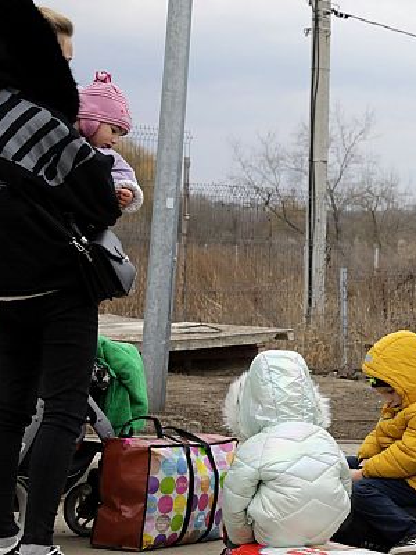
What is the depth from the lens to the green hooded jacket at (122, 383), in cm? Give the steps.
Opposite edges: (106, 336), (117, 430)
Real size across the line of sight ≈ 38.9 cm
Apparent size = √((117 − 106)² + (430 − 336)²) = 95 px
Focal length ≈ 1320 px
Distance = focal length × real size / apparent size = 1320 × 38.9 / 95 = 540.5 cm
